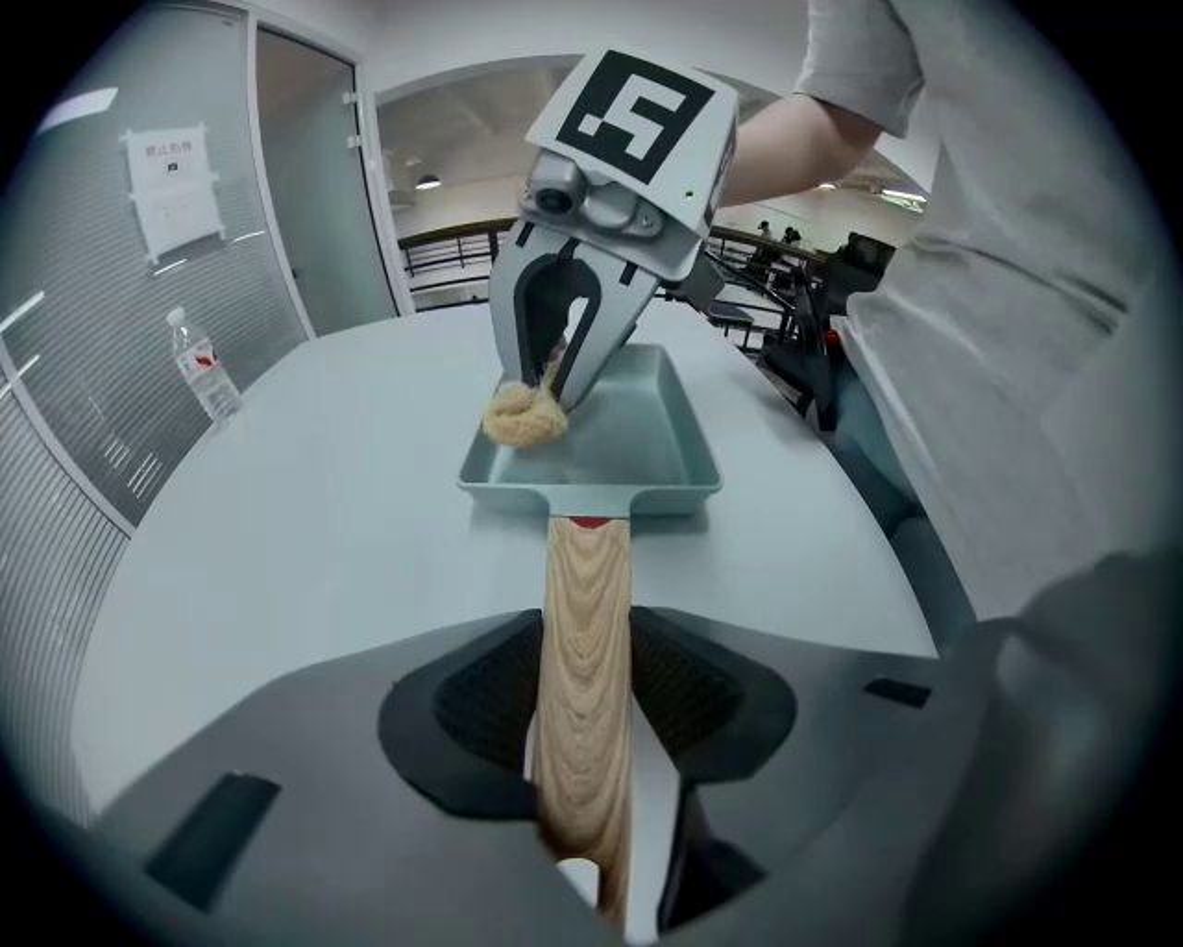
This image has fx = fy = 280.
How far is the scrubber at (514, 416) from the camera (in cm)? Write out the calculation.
True size ≈ 4.5 cm
Edges: (482, 426), (558, 403)
Apparent size = √((558 - 482)² + (426 - 403)²) = 79 px
Depth = focal length · true size / apparent size = 280 · 4.5 / 79 = 15.9 cm
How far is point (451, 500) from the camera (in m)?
0.194
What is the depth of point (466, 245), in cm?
178.4
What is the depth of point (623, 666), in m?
0.092
